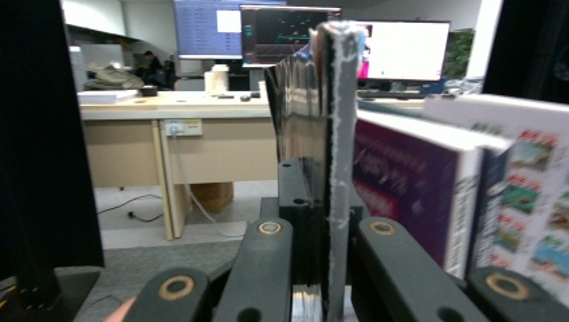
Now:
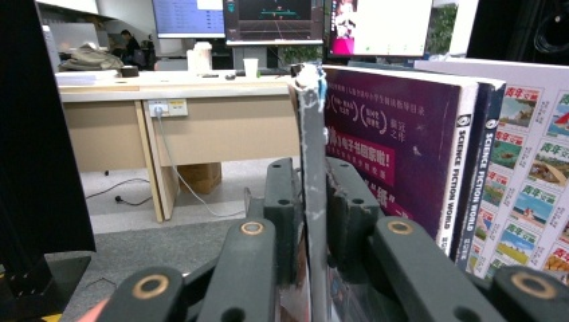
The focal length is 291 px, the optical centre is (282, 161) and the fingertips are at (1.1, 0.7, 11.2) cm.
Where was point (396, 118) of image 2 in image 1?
[398, 168]
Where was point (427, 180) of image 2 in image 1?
[428, 239]
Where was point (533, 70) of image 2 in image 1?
[549, 114]
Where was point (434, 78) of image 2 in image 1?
[437, 135]
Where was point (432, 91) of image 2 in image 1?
[434, 150]
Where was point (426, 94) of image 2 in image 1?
[427, 151]
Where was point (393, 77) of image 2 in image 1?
[394, 130]
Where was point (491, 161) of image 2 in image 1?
[505, 207]
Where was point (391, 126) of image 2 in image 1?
[392, 176]
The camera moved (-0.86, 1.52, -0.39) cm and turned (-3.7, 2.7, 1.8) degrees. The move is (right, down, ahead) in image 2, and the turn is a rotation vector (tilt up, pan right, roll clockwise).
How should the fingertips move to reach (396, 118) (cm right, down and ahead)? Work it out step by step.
In image 1: (398, 168)
Lens distortion: small
Without the rotation = (398, 168) rotated by (3.7, -2.7, -1.8) degrees = (382, 146)
Disparity in y = 146 - 118 = 28 px
Pixels from centre = 146 - 161 = -15 px
Depth = (focal length * move down - pixels from centre * move ahead) / disparity = (291 * 1.52 - (-15) * (-0.39)) / 28 = (442.32 - 5.85) / 28 = 436.47 / 28 = 15.6 cm
Right of the camera = (x - centre x) * depth / focal length = (396 - 282) * 15.6 / 291 = 6.1 cm
Down from the camera = (y - centre y) * depth / focal length = (118 - 161) * 15.6 / 291 = -2.3 cm
From the fingertips = (right, down, depth) - fingertips = (6.1, -2.3, 15.6) - (1.1, 0.7, 11.2) = (5.0, -3.0, 4.4) cm
Would closing now pinch that exact spot? no
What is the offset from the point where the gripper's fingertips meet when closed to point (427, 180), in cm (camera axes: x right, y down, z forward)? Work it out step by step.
In image 1: (428, 239)
Lens distortion: small
Without the rotation = (428, 239) rotated by (3.7, -2.7, -1.8) degrees = (411, 213)
Disparity in y = 213 - 180 = 33 px
Pixels from centre = 213 - 161 = 52 px
Depth = (focal length * move down - pixels from centre * move ahead) / disparity = (291 * 1.52 - 52 * (-0.39)) / 33 = (442.32 - (-20.28)) / 33 = 462.6 / 33 = 14.0 cm
Right of the camera = (x - centre x) * depth / focal length = (427 - 282) * 14.0 / 291 = 7.0 cm
Down from the camera = (y - centre y) * depth / focal length = (180 - 161) * 14.0 / 291 = 0.9 cm
From the fingertips = (right, down, depth) - fingertips = (7.0, 0.9, 14.0) - (1.1, 0.7, 11.2) = (5.9, 0.2, 2.8) cm
Would closing now pinch that exact spot? no
